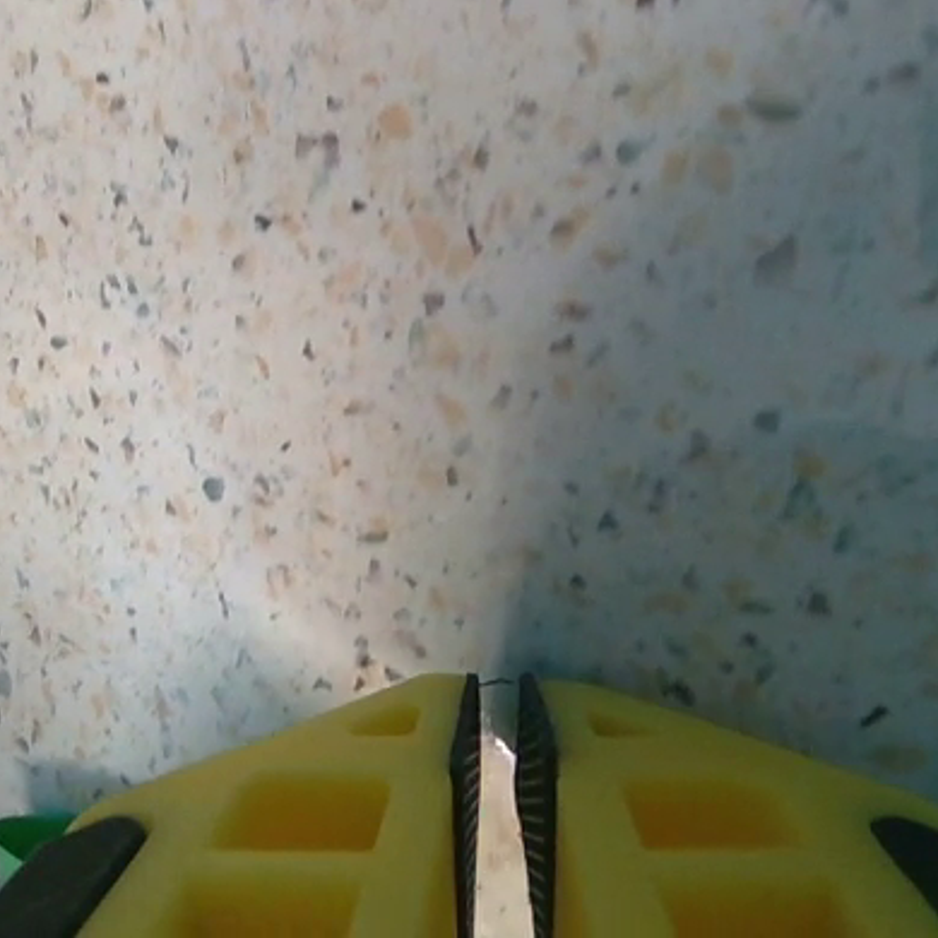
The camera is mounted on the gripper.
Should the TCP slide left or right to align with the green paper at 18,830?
left
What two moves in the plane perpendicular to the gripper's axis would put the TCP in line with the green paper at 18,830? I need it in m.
left 0.073 metres and down 0.052 metres
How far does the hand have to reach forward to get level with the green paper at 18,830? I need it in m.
0.027 metres
